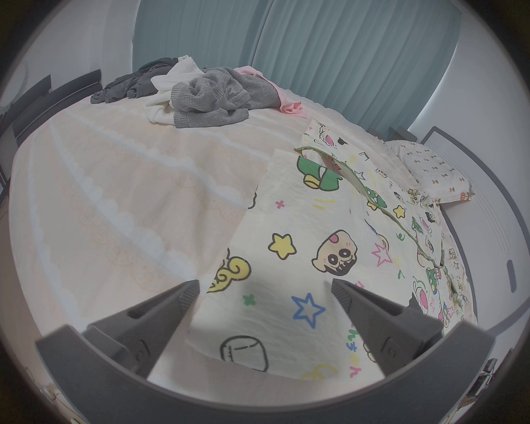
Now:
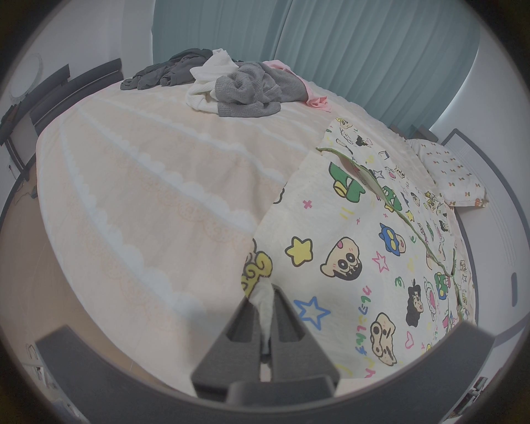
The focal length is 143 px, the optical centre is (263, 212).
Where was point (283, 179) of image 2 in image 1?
[240, 198]
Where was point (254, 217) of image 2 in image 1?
[193, 259]
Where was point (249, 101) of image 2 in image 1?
[210, 109]
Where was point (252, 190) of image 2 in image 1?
[195, 218]
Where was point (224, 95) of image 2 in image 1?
[179, 103]
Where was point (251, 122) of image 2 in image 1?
[211, 132]
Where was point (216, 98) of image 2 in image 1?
[174, 107]
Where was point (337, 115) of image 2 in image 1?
[313, 121]
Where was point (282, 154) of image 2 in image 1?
[242, 166]
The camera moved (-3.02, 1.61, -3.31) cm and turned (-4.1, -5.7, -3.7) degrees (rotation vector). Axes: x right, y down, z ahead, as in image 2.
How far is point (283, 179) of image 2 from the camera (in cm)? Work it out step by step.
Same point in image 1: (240, 198)
Lens distortion: small
With the camera's turn undone = (240, 198) rotated by (4.1, 5.7, 3.7) degrees = (256, 187)
Disparity in x = 256 − 283 = -27 px
Pixels from centre = 256 − 263 = -7 px
Depth = (focal length × move right − pixels from centre × move ahead) / disparity = (143 × (-3.02) − (-7) × (-3.31)) / (-27) = (-431.86 − 23.17) / (-27) = -455.03 / (-27) = 16.9 cm
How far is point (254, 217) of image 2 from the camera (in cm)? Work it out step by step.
Same point in image 1: (193, 259)
Lens distortion: too large to triangulate
Depth by eye ≈ 12.6 cm
